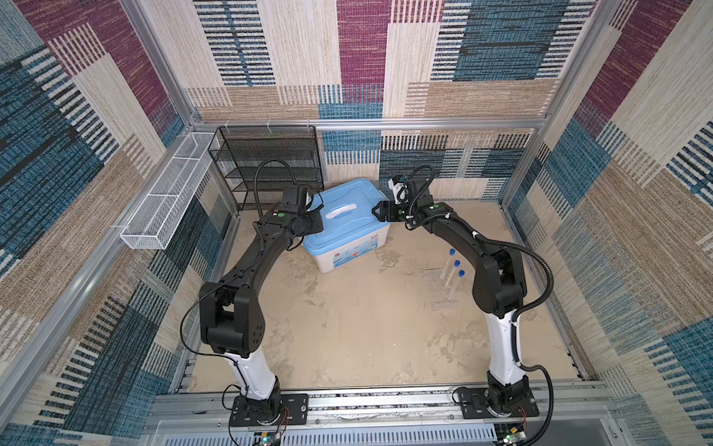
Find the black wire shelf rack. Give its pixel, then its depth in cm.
(260, 162), 72.6 cm
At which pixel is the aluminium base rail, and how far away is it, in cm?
(421, 419), 73.0 cm
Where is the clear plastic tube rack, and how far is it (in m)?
(443, 290), 0.927 m
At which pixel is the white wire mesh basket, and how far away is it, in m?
(156, 222), 0.718 m
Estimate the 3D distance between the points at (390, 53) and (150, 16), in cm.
64.3
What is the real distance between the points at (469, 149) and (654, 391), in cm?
85.6
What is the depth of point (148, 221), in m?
0.72
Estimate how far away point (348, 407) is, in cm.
75.7
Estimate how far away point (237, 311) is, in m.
0.47
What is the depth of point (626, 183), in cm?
70.0
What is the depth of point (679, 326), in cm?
59.3
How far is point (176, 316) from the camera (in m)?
0.85
